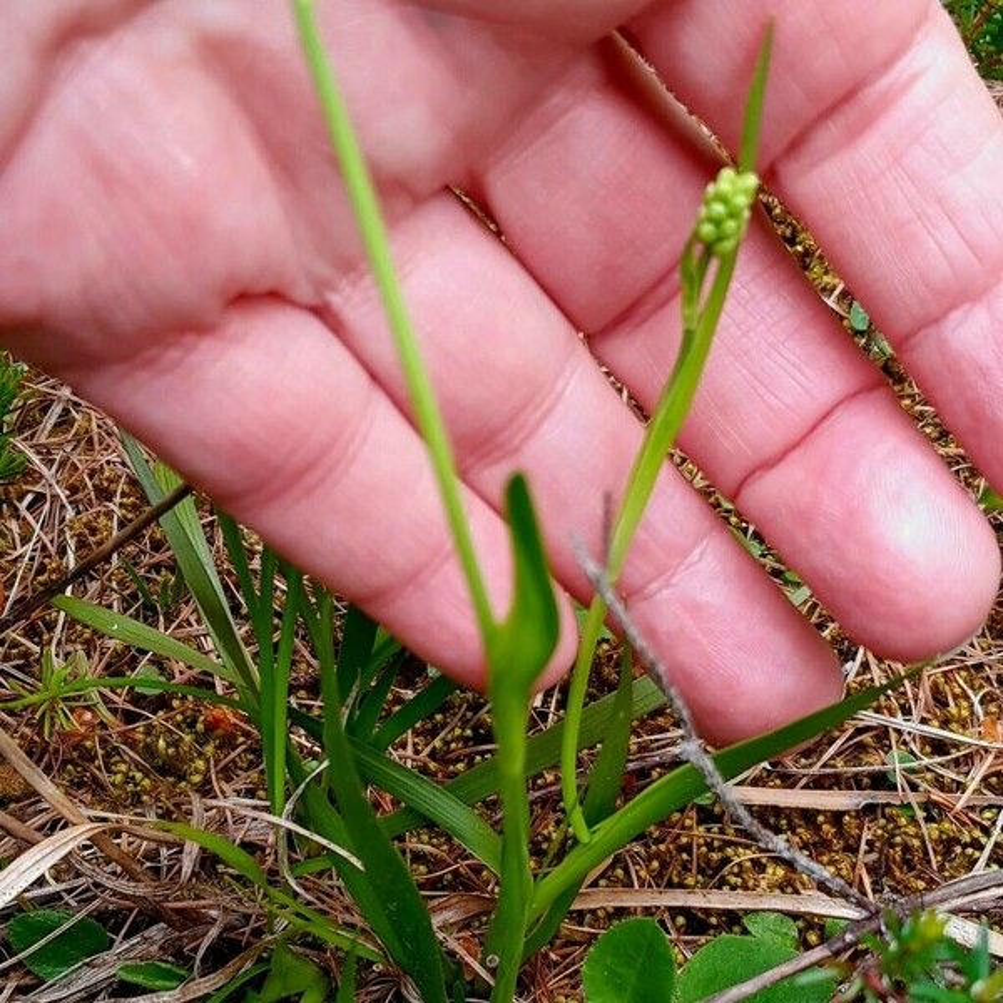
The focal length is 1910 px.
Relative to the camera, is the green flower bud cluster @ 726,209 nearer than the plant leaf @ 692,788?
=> yes
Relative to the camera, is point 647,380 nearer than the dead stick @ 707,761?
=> no
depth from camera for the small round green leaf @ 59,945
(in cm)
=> 30.5 centimetres from the camera.
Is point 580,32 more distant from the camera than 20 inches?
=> no
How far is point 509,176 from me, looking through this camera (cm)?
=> Around 30.7 centimetres.
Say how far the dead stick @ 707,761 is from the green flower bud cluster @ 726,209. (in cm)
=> Roughly 6.7 centimetres in a straight line.
